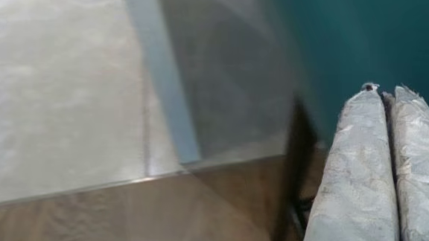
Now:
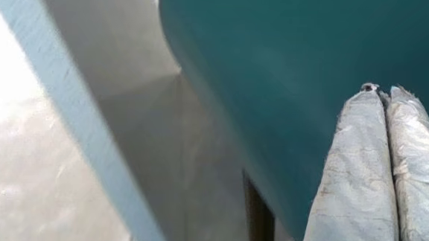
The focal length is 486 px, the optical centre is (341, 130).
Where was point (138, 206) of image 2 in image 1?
[172, 76]
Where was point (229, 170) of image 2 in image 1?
[236, 65]
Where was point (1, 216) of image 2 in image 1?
[16, 93]
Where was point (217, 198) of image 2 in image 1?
[227, 88]
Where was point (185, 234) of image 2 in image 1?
[198, 118]
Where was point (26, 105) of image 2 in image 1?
out of view
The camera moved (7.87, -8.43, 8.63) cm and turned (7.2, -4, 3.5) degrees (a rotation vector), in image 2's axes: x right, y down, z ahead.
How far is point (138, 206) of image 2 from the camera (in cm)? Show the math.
Match in image 1: (172, 76)
Lens distortion: small
Corrected for the turn = (172, 76) rotated by (-7.2, 4, -3.5) degrees = (209, 147)
Parallax in x = 209 − 138 = 71 px
Pixels from centre = 209 − 341 = -132 px
Depth = (focal length × move right − pixels from centre × move ahead) / parallax = (486 × 7.87 − (-132) × 8.63) / 71 = (3824.82 − (-1139.16)) / 71 = 4963.98 / 71 = 69.9 cm
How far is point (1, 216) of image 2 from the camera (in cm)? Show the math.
Match in image 1: (16, 93)
Lens distortion: too large to triangulate
Depth by eye ≈ 97.4 cm
